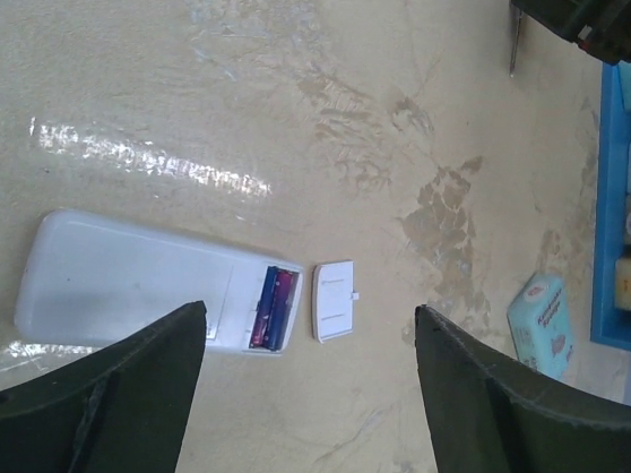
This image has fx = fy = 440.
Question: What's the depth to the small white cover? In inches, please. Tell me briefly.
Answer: 11.2 inches or so.

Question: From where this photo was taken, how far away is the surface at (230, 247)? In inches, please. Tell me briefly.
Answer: Maybe 8.8 inches.

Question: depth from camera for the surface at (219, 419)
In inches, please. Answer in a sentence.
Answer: It's roughly 9.6 inches from the lens.

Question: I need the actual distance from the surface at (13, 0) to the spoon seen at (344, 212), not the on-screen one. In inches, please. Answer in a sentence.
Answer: I can't tell, because I don't see any spoon.

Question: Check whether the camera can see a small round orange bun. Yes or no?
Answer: no

